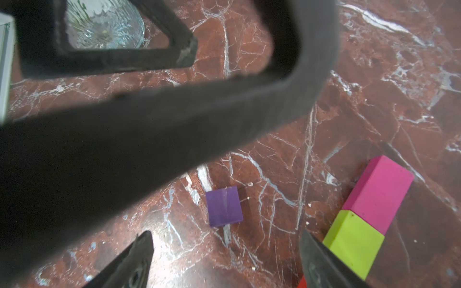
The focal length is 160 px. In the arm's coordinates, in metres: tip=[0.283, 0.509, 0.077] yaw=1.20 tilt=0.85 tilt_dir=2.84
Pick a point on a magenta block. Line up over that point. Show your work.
Magenta block: at (380, 190)
Going straight down, the gripper lands at: (231, 228)
Error right in the picture ≈ 0.130 m
Error up in the picture ≈ 0.031 m
Picture right, in the arm's axes = (cos(yaw), sin(yaw)) = (cos(1.20), sin(1.20)) = (0.362, 0.932)
Picture up, in the arm's axes = (-sin(yaw), cos(yaw)) = (-0.932, 0.362)
Move = error right × picture right + error up × picture up = 0.130 × (0.362, 0.932) + 0.031 × (-0.932, 0.362) = (0.018, 0.132) m
New position = tip + move = (0.283, 0.509) + (0.018, 0.132) = (0.301, 0.641) m
Distance to move = √(0.018² + 0.132²) = 0.133 m
Already lined up (within 0.02 m)? 0.133 ≥ 0.02, so no
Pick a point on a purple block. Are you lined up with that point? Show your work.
Purple block: at (223, 201)
Going straight down, the gripper lands at: (231, 228)
Error right in the picture ≈ -0.006 m
Error up in the picture ≈ 0.022 m
Picture right, in the arm's axes = (cos(yaw), sin(yaw)) = (cos(1.20), sin(1.20)) = (0.362, 0.932)
Picture up, in the arm's axes = (-sin(yaw), cos(yaw)) = (-0.932, 0.362)
Move = error right × picture right + error up × picture up = -0.006 × (0.362, 0.932) + 0.022 × (-0.932, 0.362) = (-0.023, 0.002) m
New position = tip + move = (0.283, 0.509) + (-0.023, 0.002) = (0.260, 0.511) m
Distance to move = √((-0.023)² + 0.002²) = 0.023 m
Lined up (within 0.02 m)? 0.023 ≥ 0.02, so no
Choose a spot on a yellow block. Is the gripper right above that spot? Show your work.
Yellow block: at (353, 239)
Going straight down, the gripper lands at: (231, 228)
Error right in the picture ≈ 0.098 m
Error up in the picture ≈ -0.005 m
Picture right, in the arm's axes = (cos(yaw), sin(yaw)) = (cos(1.20), sin(1.20)) = (0.362, 0.932)
Picture up, in the arm's axes = (-sin(yaw), cos(yaw)) = (-0.932, 0.362)
Move = error right × picture right + error up × picture up = 0.098 × (0.362, 0.932) + (-0.005) × (-0.932, 0.362) = (0.040, 0.090) m
New position = tip + move = (0.283, 0.509) + (0.040, 0.090) = (0.323, 0.599) m
Distance to move = √(0.040² + 0.090²) = 0.098 m
Lined up (within 0.02 m)? 0.098 ≥ 0.02, so no
